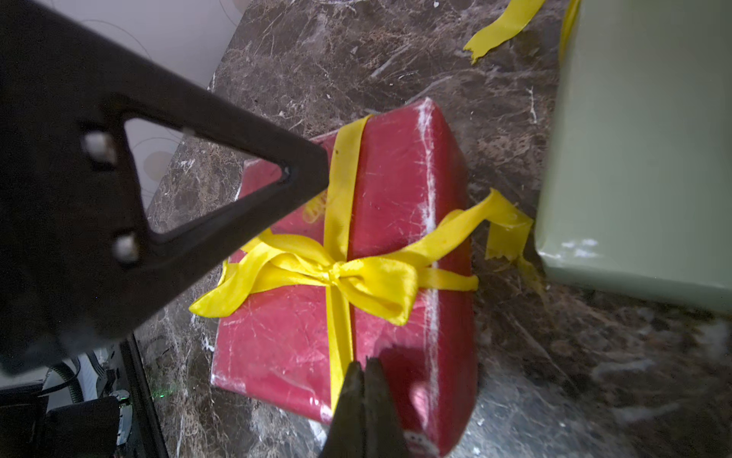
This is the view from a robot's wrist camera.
Which has more distance from the camera: pixel <472, 68> or pixel <159, 60>?
Pixel <159, 60>
Could you check which is nearer to the camera, pixel <142, 370> or pixel <574, 383>?
Pixel <574, 383>
Range to pixel <149, 296>? No need to be exact.
6 centimetres
What is the direct line distance between pixel <472, 68> and pixel <268, 321>? No need to be exact.
21 centimetres
I wonder if pixel <334, 110> is further away from the camera than pixel <268, 321>.
Yep
Length of the straight line joining pixel <334, 110> and pixel <574, 383>? No need to be exact.
26 centimetres
Length of the straight line joining pixel <142, 370> and pixel <149, 296>? No need to be exact.
39 centimetres
